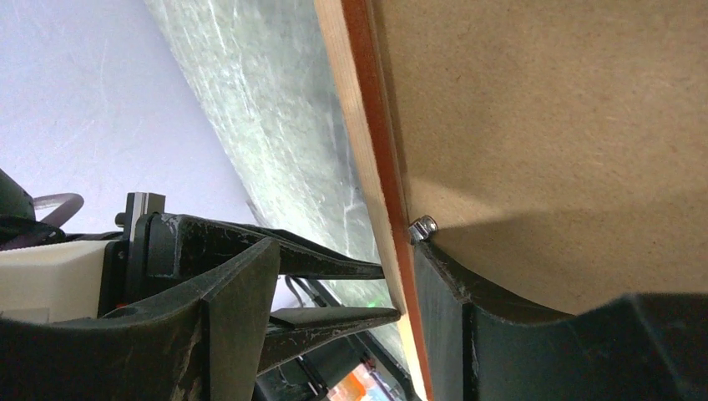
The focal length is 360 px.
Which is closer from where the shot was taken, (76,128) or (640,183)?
(640,183)

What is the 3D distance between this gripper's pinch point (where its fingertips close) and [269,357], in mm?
59

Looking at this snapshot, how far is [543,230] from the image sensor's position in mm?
99

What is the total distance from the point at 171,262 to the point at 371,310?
0.106m

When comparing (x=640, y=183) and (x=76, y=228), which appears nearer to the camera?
(x=640, y=183)

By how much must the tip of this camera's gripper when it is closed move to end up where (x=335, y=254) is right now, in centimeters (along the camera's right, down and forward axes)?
(-0.9, 1.4, 6.3)

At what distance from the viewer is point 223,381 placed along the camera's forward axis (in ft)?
0.288

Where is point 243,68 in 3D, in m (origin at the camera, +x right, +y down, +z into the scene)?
(-0.081, -0.090, 0.248)

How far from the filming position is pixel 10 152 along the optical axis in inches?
15.81

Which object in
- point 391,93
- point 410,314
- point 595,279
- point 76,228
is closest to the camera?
point 595,279

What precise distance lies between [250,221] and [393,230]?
1.769 ft

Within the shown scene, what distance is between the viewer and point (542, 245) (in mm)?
102

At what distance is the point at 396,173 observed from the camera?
0.143 metres

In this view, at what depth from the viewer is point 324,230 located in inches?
12.36

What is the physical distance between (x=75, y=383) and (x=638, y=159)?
0.102 m

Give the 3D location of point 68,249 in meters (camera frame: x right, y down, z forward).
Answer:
(-0.096, 0.017, 0.118)

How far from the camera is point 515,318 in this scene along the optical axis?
6.5 cm

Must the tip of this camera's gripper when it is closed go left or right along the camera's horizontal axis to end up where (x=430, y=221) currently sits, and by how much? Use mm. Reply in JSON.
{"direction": "right", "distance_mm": 33}

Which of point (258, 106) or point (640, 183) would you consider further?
point (258, 106)

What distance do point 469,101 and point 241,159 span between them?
1.322 ft

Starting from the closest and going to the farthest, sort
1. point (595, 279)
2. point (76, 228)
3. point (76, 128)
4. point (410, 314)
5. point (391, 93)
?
point (595, 279) < point (391, 93) < point (410, 314) < point (76, 128) < point (76, 228)

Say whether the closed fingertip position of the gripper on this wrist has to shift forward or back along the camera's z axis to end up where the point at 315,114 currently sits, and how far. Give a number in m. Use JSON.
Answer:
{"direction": "forward", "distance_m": 0.043}

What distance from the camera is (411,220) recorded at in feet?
0.498

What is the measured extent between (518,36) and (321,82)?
0.346 ft

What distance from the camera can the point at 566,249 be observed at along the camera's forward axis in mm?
96

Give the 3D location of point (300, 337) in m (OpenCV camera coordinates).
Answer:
(-0.027, 0.062, 0.162)
